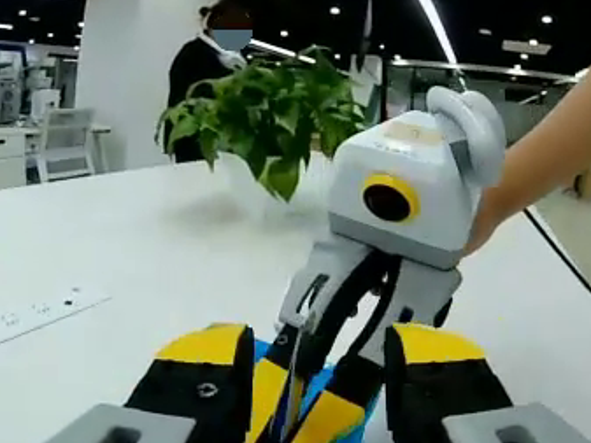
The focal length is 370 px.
Input: Which has the larger distance to the camera, the leafy green plant at pixel x=276, y=118 or pixel x=405, y=282?
a) the leafy green plant at pixel x=276, y=118
b) pixel x=405, y=282
Output: a)
Input: Give me the range from the camera to pixel x=328, y=289.
a) 115.5 cm
b) 34.5 cm
c) 18.8 cm
d) 63.1 cm
Output: c)
Input: Estimate depth: pixel x=34, y=20.
a) 397.5 cm
b) 614.2 cm
Output: a)
Input: What is the true 3D distance from pixel x=232, y=415 to the leafy green plant at pixel x=276, y=118?
a) 11.1 cm
b) 5.1 cm
c) 53.5 cm
d) 24.4 cm
Output: c)
Input: Work out which of pixel x=88, y=170 and pixel x=202, y=356 is closer to the camera.
a) pixel x=88, y=170
b) pixel x=202, y=356
Output: b)
Input: Based on this photo, what's the distance between pixel x=405, y=282 and pixel x=88, y=170?
a) 192.4 cm
b) 290.0 cm
Output: b)
